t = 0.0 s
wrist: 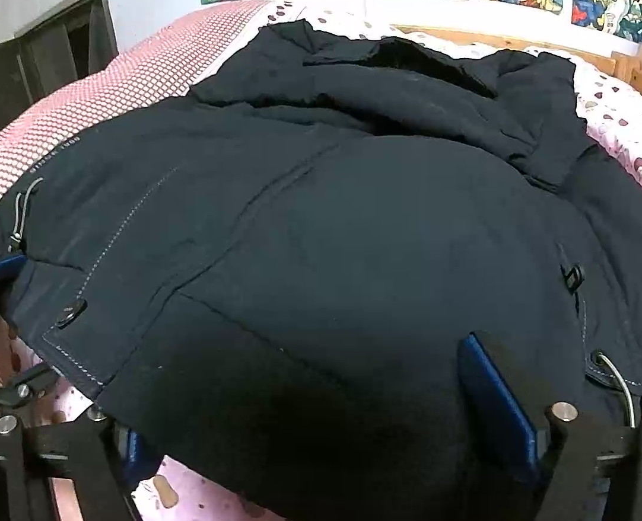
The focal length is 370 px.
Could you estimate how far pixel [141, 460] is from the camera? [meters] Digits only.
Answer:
0.074
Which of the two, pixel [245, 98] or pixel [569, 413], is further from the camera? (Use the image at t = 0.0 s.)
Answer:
pixel [245, 98]
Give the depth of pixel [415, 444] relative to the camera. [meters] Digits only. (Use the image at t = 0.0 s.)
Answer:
0.094
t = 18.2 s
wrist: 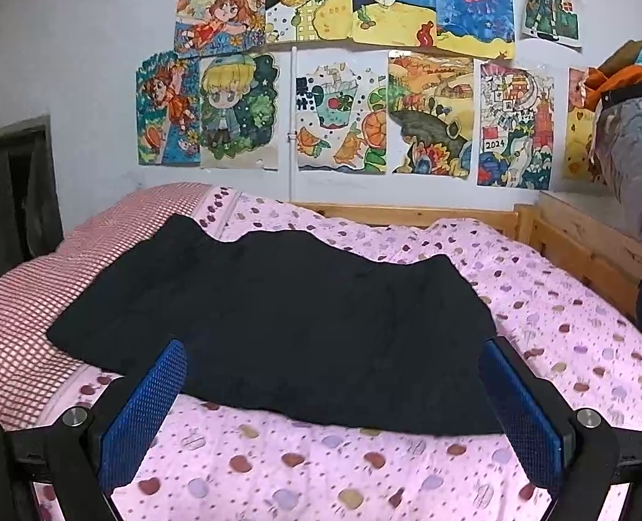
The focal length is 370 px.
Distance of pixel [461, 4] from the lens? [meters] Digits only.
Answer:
0.813
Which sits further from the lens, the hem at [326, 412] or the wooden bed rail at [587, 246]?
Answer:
wooden bed rail
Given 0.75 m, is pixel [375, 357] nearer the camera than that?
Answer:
yep
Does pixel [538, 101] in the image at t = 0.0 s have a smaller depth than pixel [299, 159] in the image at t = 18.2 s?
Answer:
yep
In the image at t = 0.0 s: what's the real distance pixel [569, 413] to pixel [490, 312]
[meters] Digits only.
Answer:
0.055
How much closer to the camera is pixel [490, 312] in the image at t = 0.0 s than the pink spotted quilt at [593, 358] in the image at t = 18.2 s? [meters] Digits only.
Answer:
0.241
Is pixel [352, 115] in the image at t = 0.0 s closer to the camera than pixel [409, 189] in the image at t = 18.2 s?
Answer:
yep
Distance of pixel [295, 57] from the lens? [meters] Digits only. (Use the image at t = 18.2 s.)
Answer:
0.939
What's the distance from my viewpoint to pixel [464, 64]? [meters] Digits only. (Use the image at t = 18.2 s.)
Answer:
0.885
